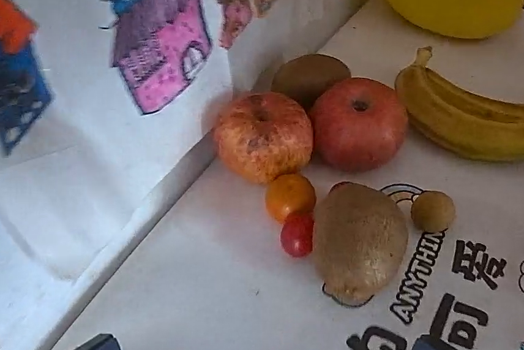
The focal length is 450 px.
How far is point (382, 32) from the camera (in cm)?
46.2
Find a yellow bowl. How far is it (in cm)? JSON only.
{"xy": [441, 6], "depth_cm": 39.9}
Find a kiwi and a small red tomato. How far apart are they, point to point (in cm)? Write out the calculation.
Kiwi: pixel (360, 227), depth: about 24.8 cm
Small red tomato: pixel (299, 227), depth: about 28.0 cm
Gap in the image plane: about 3.2 cm
Depth gap = 28.0 - 24.8 = 3.2 cm
Distance = sqrt(gap in the image plane^2 + depth gap^2) = sqrt(3.2^2 + 3.2^2) = 4.5 cm
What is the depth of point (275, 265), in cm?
28.6
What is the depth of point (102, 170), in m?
0.238
